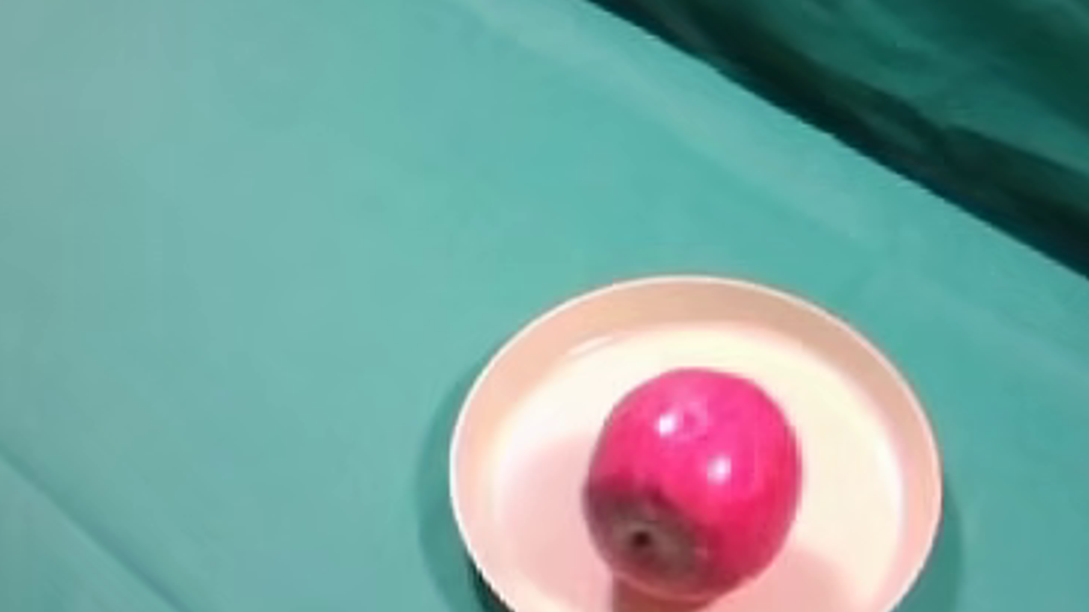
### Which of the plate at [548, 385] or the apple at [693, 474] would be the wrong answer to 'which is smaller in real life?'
the plate

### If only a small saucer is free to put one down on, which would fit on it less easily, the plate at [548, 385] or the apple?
the plate

